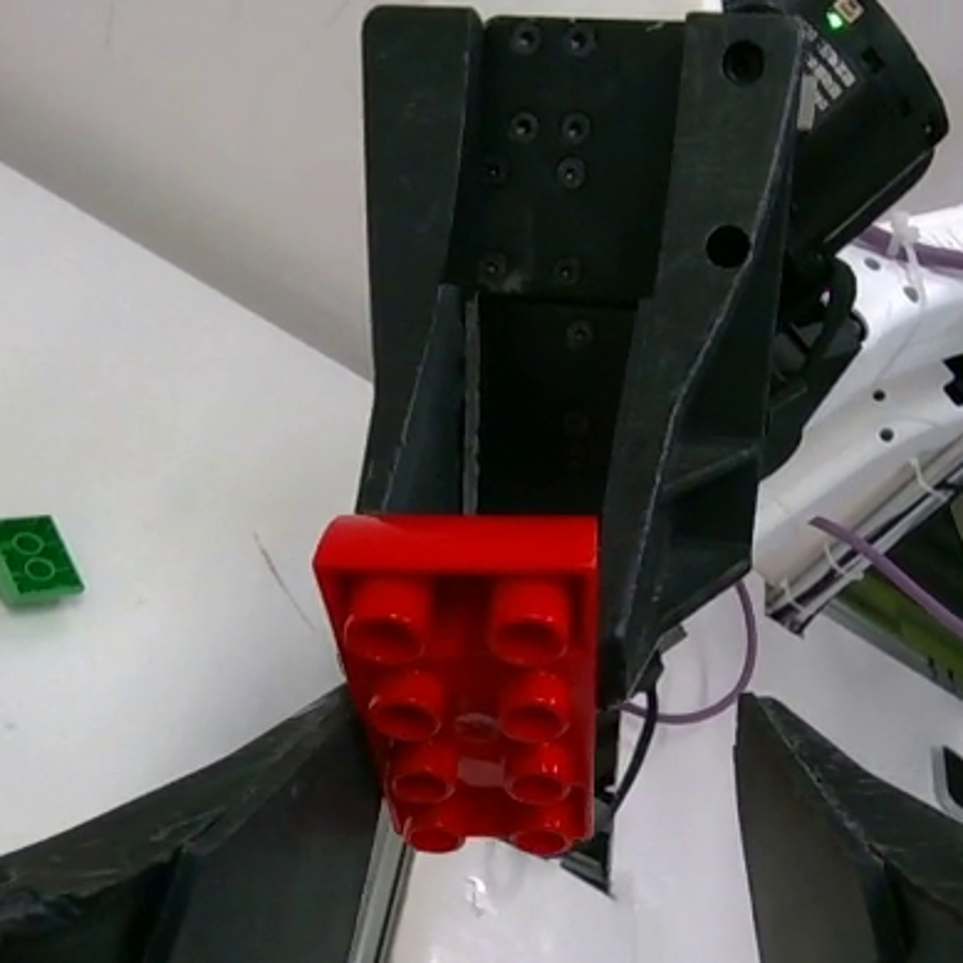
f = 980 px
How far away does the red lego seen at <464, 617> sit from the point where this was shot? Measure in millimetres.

114 millimetres.

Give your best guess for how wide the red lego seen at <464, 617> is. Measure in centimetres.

3.1 centimetres.

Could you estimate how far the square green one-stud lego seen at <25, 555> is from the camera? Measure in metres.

0.471 metres.

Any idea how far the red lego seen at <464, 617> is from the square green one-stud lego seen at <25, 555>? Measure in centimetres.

44.4 centimetres.

